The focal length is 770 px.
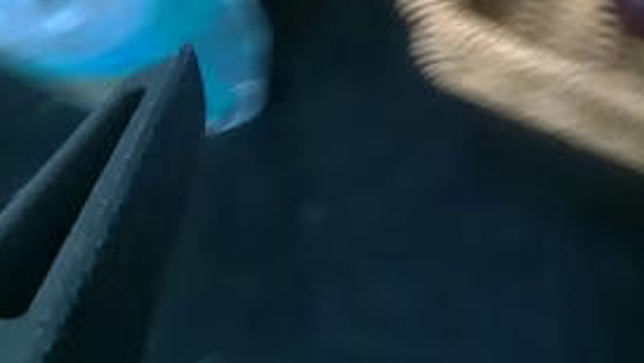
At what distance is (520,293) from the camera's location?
284 mm

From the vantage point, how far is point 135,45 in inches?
8.73

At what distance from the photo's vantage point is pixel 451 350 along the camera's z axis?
0.945ft

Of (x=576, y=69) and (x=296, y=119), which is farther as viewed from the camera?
(x=296, y=119)

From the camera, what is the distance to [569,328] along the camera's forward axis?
0.913ft

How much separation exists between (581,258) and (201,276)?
0.147m

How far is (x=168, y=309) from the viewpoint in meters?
0.318

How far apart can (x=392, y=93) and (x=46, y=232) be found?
219 mm

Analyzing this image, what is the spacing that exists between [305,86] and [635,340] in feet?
0.524

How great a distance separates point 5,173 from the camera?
33.5 centimetres

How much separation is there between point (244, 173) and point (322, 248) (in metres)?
0.044

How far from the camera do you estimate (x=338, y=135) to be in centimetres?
30.7

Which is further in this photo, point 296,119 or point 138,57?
point 296,119

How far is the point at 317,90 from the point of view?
311 mm

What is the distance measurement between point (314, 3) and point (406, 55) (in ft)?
0.148

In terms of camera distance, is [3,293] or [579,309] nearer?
[3,293]

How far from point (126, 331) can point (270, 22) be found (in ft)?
0.765

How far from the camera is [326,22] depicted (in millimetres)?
315

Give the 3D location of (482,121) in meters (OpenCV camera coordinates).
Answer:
(0.063, -0.024, 0.295)

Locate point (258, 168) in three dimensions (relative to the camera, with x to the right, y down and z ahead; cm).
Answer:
(-2.4, -0.6, 31.2)

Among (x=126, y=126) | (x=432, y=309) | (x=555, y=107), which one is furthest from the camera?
(x=432, y=309)

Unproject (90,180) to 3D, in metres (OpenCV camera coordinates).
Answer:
(-0.030, 0.000, 0.107)

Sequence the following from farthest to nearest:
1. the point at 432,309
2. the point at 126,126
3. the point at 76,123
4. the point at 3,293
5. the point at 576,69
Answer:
1. the point at 76,123
2. the point at 432,309
3. the point at 576,69
4. the point at 126,126
5. the point at 3,293
